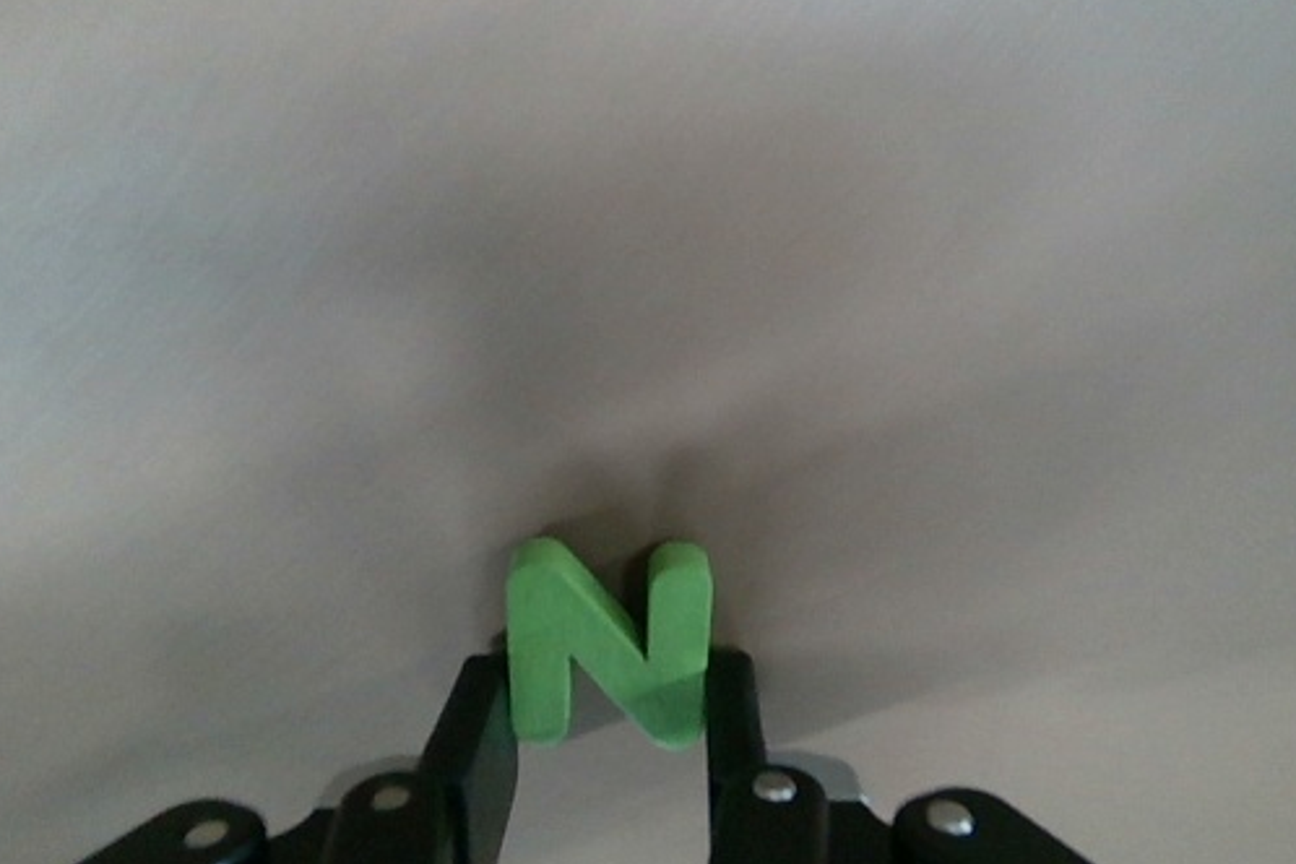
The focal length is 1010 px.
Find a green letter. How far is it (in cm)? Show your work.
Position in the image: (566, 618)
Endpoints: (507, 640), (707, 644)
Apparent size = √((707 − 507)² + (644 − 640)²) = 200 px
True size ≈ 2.8 cm
Distance = focal length × true size / apparent size = 1010 × 2.8 / 200 = 14.1 cm
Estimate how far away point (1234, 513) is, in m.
0.143
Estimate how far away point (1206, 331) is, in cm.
13.6
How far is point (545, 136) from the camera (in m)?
0.133
